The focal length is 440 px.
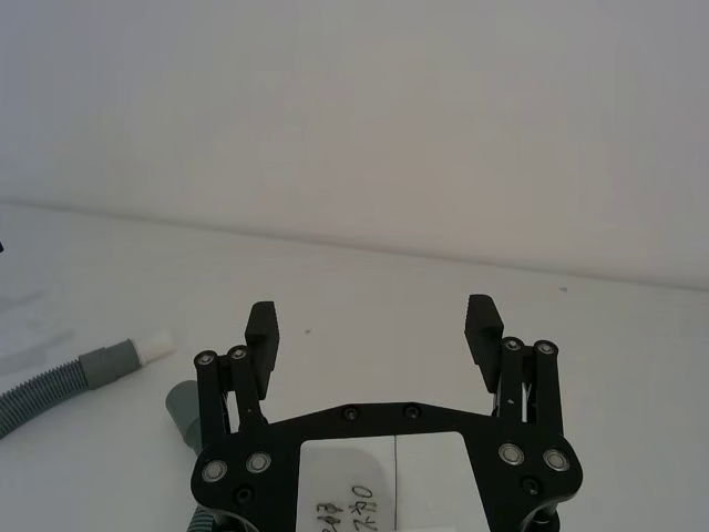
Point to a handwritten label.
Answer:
(355, 498)

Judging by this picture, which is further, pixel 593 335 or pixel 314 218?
pixel 314 218

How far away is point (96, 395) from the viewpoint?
307mm

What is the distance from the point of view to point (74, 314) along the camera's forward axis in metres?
0.376

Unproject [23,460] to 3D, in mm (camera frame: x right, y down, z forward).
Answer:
(-205, 120, 266)

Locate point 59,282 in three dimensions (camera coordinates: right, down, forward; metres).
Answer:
(-0.285, 0.015, 0.413)

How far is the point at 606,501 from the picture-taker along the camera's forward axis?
0.262 metres

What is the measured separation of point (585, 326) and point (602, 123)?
0.600ft

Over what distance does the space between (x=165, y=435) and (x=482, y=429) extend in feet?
0.804

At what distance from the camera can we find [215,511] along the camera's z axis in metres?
0.096

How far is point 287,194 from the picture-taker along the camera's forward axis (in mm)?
482

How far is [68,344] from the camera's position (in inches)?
13.63

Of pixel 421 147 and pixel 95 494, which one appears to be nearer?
pixel 95 494

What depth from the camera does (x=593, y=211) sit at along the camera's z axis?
42.5 cm

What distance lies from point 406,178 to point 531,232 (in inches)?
5.56

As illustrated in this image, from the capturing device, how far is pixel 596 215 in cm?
42.7

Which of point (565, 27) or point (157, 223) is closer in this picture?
point (565, 27)

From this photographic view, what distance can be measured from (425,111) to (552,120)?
11.4 cm
